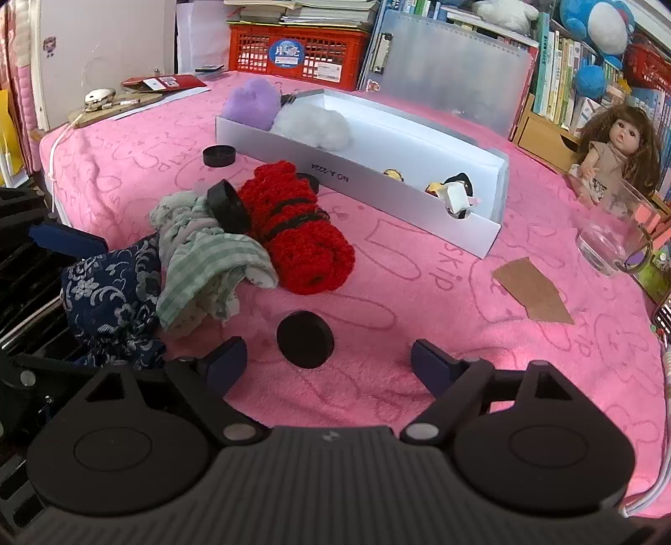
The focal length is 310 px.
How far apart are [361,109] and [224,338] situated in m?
0.40

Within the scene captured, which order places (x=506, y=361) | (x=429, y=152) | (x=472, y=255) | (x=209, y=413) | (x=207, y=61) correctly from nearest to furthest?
(x=209, y=413)
(x=506, y=361)
(x=472, y=255)
(x=429, y=152)
(x=207, y=61)

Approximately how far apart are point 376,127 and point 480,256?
0.880 feet

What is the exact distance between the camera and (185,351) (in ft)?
0.50

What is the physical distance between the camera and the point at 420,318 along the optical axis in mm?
185

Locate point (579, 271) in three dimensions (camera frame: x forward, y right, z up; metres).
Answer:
(0.254, 0.261, -0.003)

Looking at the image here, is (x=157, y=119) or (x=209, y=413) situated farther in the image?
(x=157, y=119)

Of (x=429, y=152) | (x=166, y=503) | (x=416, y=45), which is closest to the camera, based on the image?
(x=166, y=503)

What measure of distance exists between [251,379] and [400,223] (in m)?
0.17

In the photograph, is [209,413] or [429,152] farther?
[429,152]

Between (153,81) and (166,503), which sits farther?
(153,81)

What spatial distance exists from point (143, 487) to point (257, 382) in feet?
0.40

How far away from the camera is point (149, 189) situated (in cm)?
24.6

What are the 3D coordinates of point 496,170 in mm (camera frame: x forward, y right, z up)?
(372, 226, 134)

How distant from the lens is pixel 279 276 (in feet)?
0.57

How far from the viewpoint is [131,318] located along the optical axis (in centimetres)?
14.1

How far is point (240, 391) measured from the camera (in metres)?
0.15

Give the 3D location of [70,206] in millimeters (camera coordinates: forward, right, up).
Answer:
(217, -252, 59)

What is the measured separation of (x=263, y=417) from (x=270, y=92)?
326mm

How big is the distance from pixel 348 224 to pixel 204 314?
0.13 m

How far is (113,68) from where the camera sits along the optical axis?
1.393 feet

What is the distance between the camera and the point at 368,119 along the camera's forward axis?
0.43 meters

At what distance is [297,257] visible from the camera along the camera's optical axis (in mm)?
165
